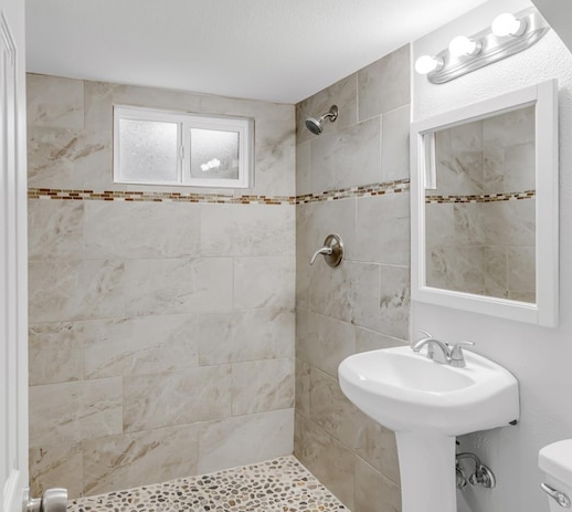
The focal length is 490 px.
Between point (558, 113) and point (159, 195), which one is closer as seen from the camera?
point (558, 113)

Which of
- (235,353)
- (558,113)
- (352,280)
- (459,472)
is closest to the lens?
(558,113)

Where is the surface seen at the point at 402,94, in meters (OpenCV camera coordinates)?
(0.54, -0.75, 2.23)

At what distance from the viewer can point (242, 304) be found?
314 centimetres

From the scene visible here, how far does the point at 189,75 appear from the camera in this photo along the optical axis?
2.66m

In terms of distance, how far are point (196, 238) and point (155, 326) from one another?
0.57 meters

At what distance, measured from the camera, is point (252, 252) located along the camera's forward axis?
3.14m

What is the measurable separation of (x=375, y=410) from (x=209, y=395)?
5.21 ft

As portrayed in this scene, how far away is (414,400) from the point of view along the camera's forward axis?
5.31 ft

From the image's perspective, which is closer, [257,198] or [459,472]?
[459,472]

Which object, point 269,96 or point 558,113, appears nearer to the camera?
point 558,113

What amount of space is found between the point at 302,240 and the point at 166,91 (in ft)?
4.06

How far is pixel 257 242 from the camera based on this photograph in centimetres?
316

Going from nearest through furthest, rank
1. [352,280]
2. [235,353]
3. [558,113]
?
[558,113]
[352,280]
[235,353]

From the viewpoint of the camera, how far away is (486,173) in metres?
1.81

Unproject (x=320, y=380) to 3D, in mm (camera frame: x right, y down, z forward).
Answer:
(210, 748, 2985)

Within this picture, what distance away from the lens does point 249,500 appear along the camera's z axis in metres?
2.82

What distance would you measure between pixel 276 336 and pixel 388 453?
3.63 ft

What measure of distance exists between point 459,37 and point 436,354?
1.22 metres

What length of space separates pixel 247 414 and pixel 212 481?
1.41ft

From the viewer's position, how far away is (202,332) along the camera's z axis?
3.04 metres

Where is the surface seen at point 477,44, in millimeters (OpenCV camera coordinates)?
(710, -781, 1767)

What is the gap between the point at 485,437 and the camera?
187 centimetres
